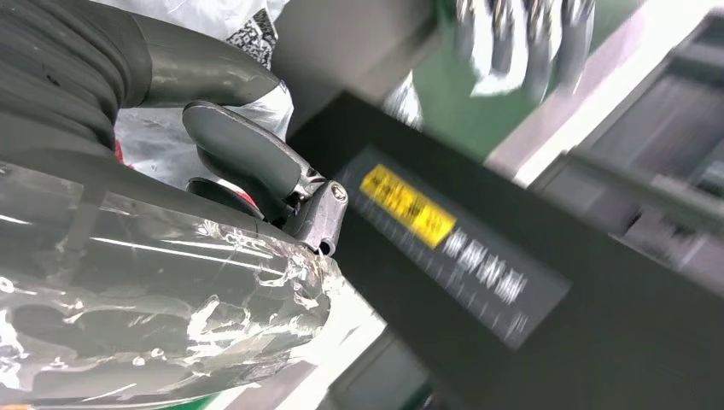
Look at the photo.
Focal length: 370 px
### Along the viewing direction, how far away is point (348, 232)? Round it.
31 centimetres.

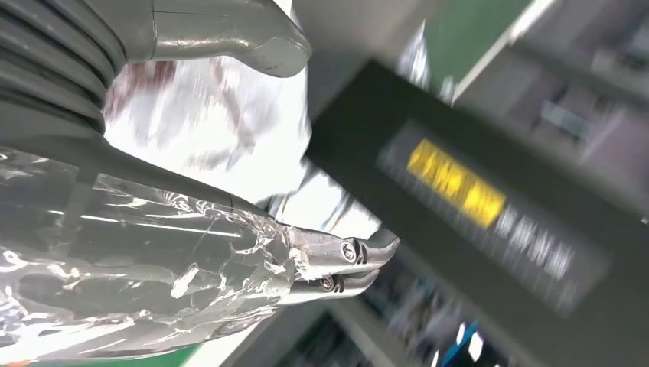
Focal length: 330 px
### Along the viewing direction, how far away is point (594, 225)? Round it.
26 centimetres.

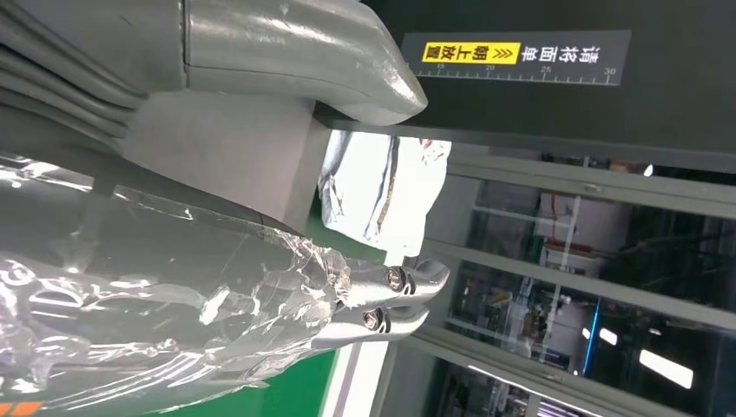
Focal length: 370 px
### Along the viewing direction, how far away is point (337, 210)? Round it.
48 centimetres.

